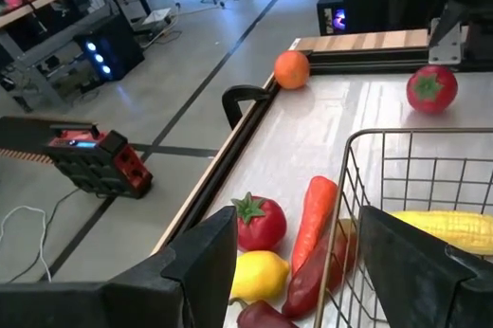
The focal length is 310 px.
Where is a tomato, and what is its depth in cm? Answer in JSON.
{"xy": [431, 88], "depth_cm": 44.1}
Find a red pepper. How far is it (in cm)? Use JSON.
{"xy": [261, 321], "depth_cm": 28.6}
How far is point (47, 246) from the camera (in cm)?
167.6
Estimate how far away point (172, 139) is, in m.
2.145
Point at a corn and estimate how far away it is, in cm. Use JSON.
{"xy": [471, 230], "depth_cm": 29.7}
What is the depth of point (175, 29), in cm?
386.5
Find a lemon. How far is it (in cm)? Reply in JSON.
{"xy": [261, 272], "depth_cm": 31.2}
